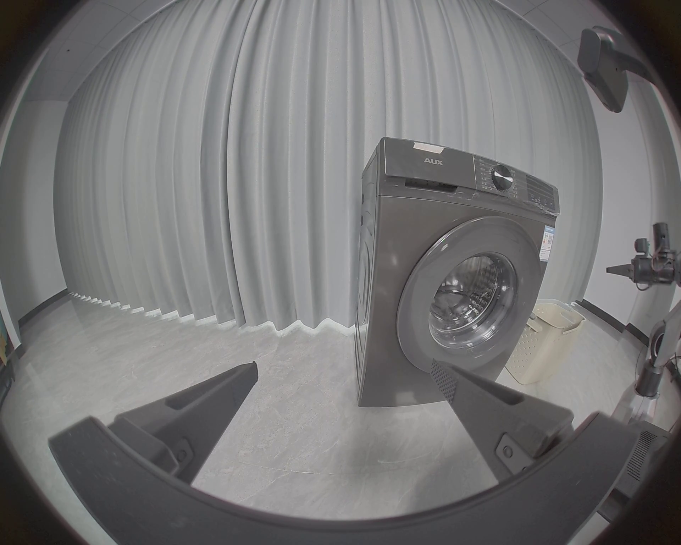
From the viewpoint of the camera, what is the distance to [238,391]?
75 mm

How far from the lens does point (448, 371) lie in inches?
3.08

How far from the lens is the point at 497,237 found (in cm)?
37.5

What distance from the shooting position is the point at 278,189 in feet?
2.73

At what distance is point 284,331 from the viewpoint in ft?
3.47

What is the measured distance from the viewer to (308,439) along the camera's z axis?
480 mm

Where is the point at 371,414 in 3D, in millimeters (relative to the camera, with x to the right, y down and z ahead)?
(121, 529, 577)

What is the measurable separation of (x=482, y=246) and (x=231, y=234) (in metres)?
1.03

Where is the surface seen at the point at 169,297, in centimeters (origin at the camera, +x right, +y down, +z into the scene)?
(-121.9, 18.3, 102.6)

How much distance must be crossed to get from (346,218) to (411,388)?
0.76m

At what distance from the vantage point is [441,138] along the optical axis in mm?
732

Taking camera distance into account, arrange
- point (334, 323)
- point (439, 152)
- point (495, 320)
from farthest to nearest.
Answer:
point (334, 323), point (495, 320), point (439, 152)

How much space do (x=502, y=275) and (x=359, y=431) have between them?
2.267 feet

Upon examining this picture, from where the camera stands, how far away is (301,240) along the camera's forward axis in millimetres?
900

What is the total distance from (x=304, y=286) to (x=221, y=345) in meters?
0.59

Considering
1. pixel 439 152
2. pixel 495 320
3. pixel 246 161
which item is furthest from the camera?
pixel 246 161

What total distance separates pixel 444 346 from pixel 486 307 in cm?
22.2

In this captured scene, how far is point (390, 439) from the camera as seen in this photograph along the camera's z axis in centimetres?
47.8

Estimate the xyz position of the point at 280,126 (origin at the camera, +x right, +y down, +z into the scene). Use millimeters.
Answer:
(-285, -705, 721)

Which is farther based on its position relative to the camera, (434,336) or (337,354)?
(337,354)

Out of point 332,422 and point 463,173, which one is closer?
point 463,173

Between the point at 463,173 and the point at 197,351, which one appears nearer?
the point at 463,173

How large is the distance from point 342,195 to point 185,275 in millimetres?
1034
